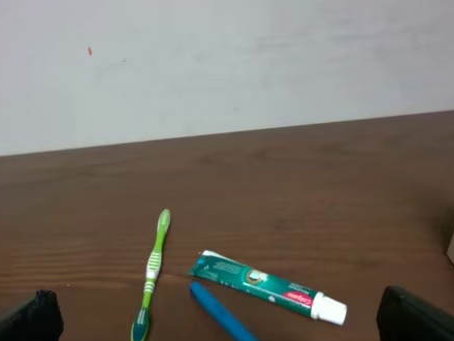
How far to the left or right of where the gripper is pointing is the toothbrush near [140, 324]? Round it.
left by 6 cm

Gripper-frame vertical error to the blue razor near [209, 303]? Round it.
down by 14 cm

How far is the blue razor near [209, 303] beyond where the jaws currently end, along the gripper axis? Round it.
14 cm

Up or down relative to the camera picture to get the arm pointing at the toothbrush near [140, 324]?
down

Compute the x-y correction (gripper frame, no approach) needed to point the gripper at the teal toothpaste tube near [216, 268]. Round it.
right by 1 cm; down by 14 cm

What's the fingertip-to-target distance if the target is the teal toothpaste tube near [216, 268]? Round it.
23 cm

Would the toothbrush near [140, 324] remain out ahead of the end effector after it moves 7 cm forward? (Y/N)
Y

